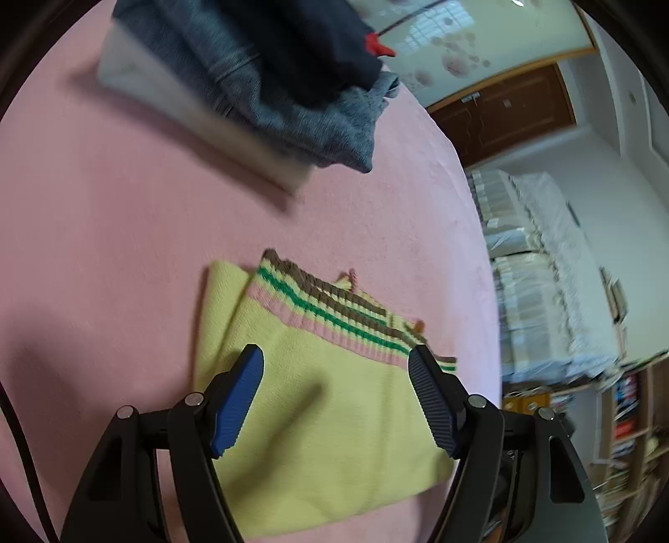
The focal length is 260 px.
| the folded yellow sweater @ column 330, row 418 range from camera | 15.1 centimetres |
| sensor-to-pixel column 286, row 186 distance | 19.8 centimetres |
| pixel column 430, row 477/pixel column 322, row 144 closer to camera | Pixel column 322, row 144 |
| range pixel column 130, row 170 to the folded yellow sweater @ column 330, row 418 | 20.9 centimetres |
